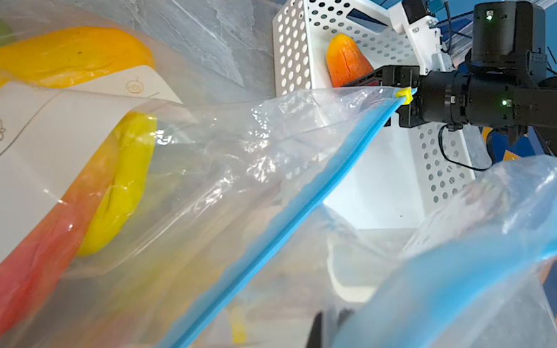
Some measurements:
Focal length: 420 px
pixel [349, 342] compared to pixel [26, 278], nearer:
pixel [349, 342]
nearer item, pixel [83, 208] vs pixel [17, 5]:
pixel [83, 208]
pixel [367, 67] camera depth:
51.8 cm
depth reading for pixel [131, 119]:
26.9 cm
